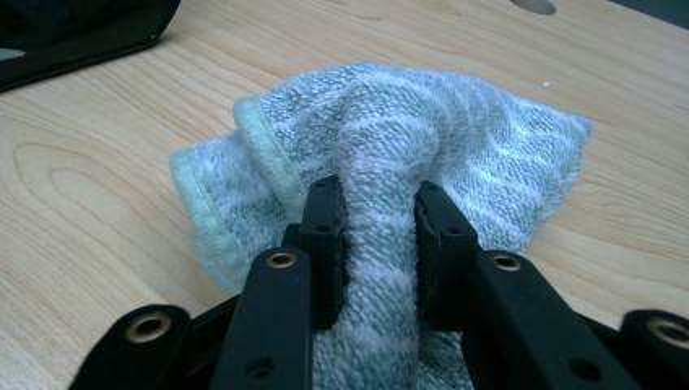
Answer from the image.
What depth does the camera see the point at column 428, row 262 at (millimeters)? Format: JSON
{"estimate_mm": 79}
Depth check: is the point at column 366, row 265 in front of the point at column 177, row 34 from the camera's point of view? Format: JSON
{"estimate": true}
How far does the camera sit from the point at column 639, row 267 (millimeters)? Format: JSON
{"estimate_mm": 162}
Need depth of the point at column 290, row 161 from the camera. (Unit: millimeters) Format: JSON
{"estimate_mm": 97}
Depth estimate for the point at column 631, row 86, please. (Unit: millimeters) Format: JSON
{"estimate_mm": 265}
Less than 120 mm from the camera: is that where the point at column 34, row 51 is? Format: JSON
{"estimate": false}
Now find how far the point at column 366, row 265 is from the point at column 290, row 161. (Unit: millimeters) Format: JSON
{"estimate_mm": 36}
